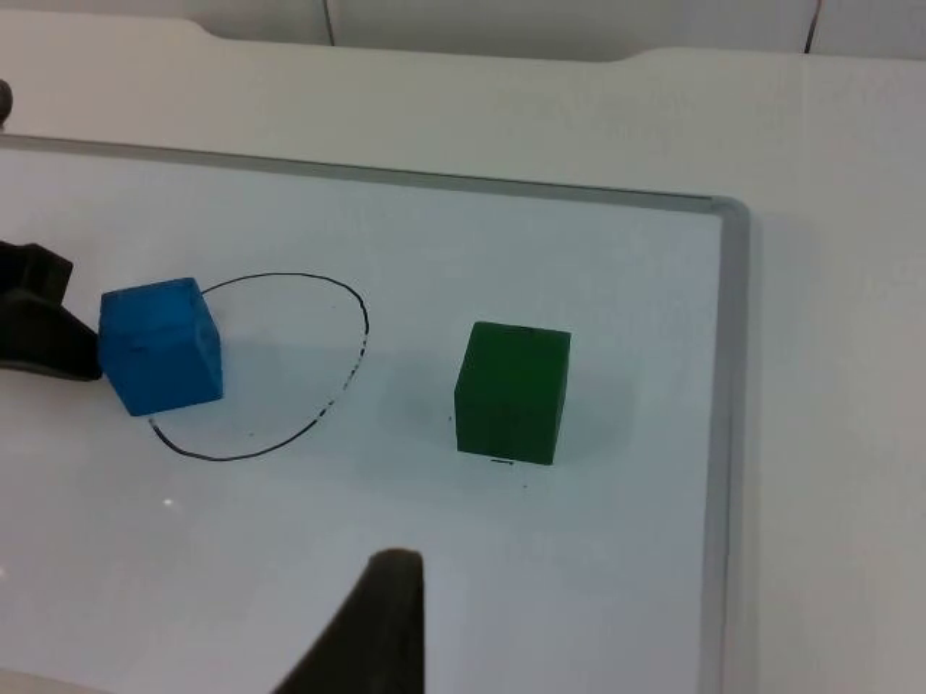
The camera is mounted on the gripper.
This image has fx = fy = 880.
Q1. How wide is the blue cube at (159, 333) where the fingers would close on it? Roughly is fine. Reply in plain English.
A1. The estimated width of the blue cube at (159, 333) is 6 centimetres.

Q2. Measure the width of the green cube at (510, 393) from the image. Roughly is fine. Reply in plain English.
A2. The physical width of the green cube at (510, 393) comes out to 5 centimetres.

